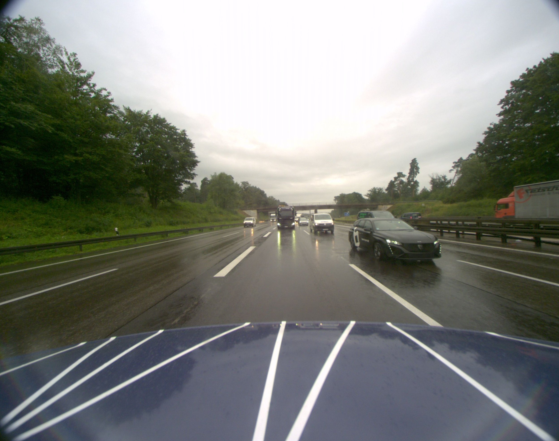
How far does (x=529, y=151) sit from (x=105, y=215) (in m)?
62.9

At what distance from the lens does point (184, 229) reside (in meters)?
26.2

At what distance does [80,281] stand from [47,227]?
469 inches

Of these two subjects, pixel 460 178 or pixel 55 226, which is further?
pixel 460 178

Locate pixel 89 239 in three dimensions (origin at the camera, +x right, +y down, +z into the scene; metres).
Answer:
(-13.10, 1.33, 14.46)

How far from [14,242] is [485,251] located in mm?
22554

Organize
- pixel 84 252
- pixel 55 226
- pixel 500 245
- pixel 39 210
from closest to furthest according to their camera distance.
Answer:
1. pixel 500 245
2. pixel 84 252
3. pixel 55 226
4. pixel 39 210

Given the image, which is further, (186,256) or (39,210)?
(39,210)

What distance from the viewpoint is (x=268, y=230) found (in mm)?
28043

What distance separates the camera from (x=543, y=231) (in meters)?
9.26

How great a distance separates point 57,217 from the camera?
15.4m

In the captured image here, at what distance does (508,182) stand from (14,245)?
68.8m

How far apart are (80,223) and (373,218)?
73.7 feet

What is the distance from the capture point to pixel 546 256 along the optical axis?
7125 mm

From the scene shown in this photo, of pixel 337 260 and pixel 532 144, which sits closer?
pixel 337 260

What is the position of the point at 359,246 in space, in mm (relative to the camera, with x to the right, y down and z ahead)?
(3393, 1092, 8510)

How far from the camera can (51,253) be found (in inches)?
434

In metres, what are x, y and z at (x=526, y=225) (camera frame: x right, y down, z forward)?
(10.86, 0.24, 8.72)

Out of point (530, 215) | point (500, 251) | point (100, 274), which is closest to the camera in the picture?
point (100, 274)

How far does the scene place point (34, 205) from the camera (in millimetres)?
15842

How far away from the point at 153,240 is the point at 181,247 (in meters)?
6.45

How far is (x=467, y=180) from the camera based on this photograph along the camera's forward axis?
53.0 metres

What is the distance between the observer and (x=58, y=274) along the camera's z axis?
7.26 m
